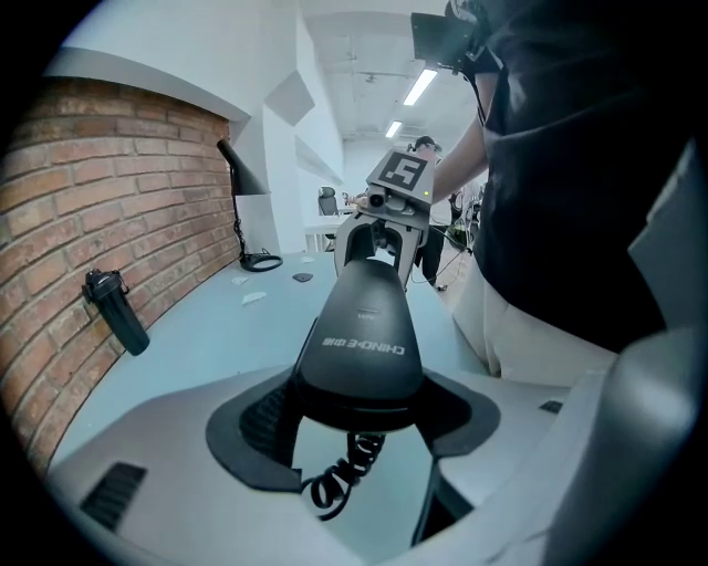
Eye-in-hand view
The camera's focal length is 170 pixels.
Q1. Less than 400 mm from the camera: is that where the surface at (491, 357) is? Reply YES or NO.
A1. YES

Q2. Which is the more faraway one, the surface at (243, 190) or the surface at (198, 308)?
A2. the surface at (243, 190)

Q3. checking depth order, the surface at (399, 379) or the surface at (356, 150) nearer the camera?
A3. the surface at (399, 379)

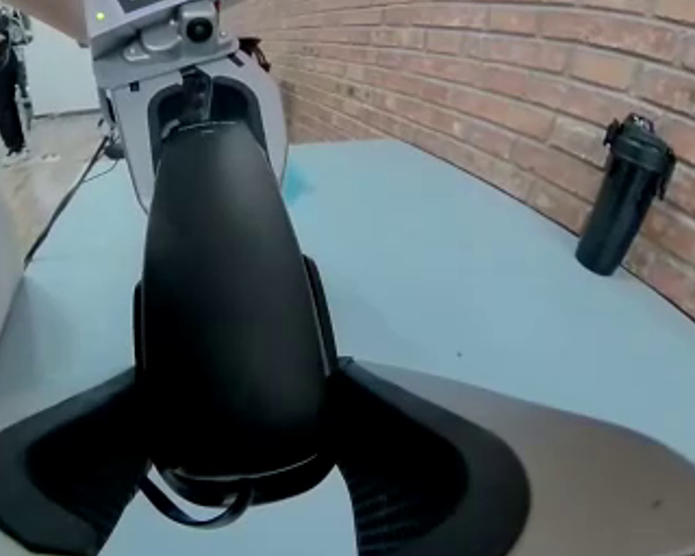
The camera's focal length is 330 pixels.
Q4. Less than 150 mm from the camera: is that where the surface at (29, 385) is? Reply YES or NO.
A4. NO

Q5. Which is the more faraway one, the surface at (333, 476) or the surface at (474, 302)?
A5. the surface at (474, 302)

Q6. checking depth order, the surface at (24, 428) or the surface at (31, 183) nearer the camera?
A6. the surface at (24, 428)

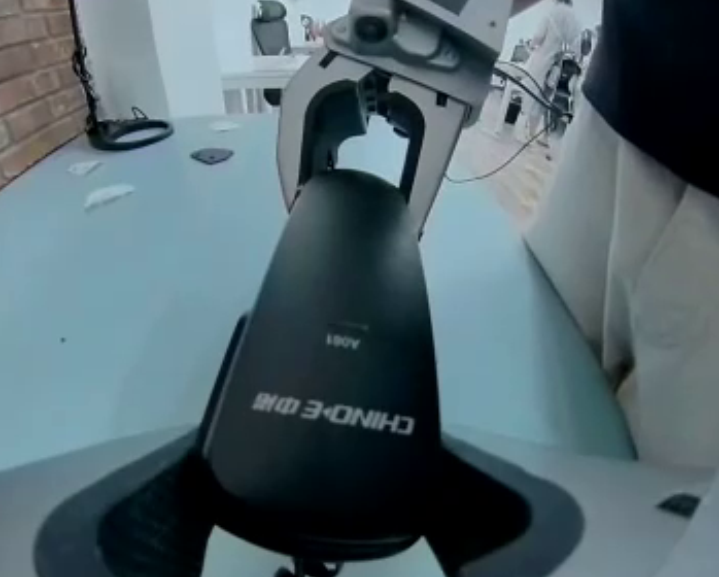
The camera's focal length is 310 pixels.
Q7. Less than 3000 mm from the camera: is that where the surface at (219, 5) is? Reply YES or NO.
A7. YES

Q8. Which is the more faraway one, the surface at (575, 209) or the surface at (536, 157)?
A8. the surface at (536, 157)

Q9. checking depth order, the surface at (408, 266) or the surface at (299, 95) nearer the camera?
A9. the surface at (408, 266)

